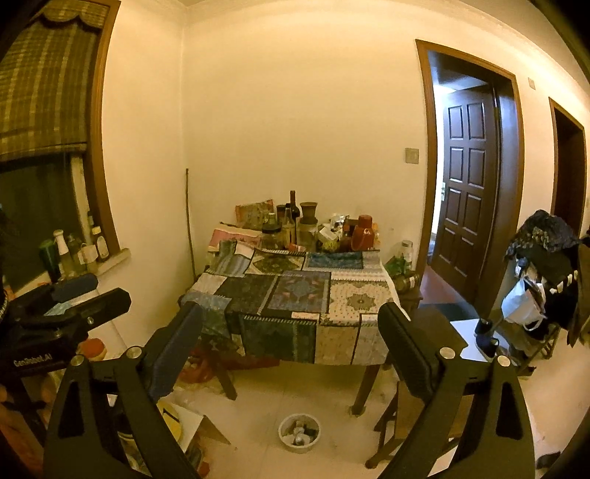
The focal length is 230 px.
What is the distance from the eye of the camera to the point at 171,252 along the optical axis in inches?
50.53

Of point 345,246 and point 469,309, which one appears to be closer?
point 345,246

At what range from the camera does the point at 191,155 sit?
1.311 meters

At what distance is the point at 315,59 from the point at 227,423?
6.673ft

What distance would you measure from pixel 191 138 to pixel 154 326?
1.201 m

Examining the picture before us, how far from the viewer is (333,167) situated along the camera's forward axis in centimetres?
121.7

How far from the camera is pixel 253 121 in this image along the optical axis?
3.889ft

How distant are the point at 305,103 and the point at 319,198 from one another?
55.9 centimetres

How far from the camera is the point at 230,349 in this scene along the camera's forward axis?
760 mm

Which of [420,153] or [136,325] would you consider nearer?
[136,325]

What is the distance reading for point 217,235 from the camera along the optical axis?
110.1cm

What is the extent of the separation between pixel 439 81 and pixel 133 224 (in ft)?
8.983

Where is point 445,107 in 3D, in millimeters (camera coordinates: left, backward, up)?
(-1528, -1626, 1338)

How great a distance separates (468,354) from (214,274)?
165.0cm

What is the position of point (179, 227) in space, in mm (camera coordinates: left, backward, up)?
(755, -1359, 84)

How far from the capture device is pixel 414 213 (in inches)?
48.14

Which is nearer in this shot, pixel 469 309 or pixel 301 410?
pixel 301 410

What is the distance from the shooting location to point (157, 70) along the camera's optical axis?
875mm

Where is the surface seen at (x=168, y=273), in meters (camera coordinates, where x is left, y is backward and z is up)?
(0.788, -1.246, -0.211)

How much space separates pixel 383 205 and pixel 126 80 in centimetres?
159.6

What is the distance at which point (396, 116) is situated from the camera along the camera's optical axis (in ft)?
3.427
